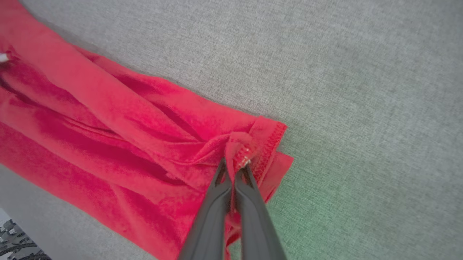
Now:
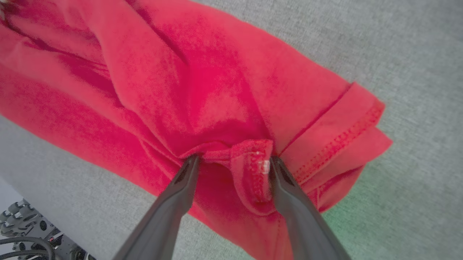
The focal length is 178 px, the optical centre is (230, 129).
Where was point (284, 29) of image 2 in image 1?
[209, 95]
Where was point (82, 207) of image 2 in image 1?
[57, 236]
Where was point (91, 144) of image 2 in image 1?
[60, 187]
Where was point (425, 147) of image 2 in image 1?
[323, 194]
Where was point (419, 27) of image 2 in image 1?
[318, 91]
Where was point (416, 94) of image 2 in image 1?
[314, 148]
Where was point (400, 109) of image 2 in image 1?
[300, 161]
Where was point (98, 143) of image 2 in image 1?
[66, 186]
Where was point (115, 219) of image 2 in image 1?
[83, 248]
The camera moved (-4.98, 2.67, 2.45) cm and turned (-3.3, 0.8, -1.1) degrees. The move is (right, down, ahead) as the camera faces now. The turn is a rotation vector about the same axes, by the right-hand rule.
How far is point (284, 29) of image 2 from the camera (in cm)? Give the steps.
Match in image 1: (209, 95)
Lens distortion: small
Corrected for the turn = (209, 95) rotated by (3.3, -0.8, 1.1) degrees = (207, 84)
Shift in x = 207 − 284 = -77 px
Pixels from centre = 207 − 230 = -23 px
Depth = (focal length × move right − pixels from centre × move ahead) / shift = (178 × (-4.98) − (-23) × 2.45) / (-77) = (-886.44 − (-56.35)) / (-77) = -830.09 / (-77) = 10.8 cm
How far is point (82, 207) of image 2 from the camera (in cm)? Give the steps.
Match in image 1: (57, 236)
Lens distortion: too large to triangulate
Estimated depth ≈ 14.1 cm
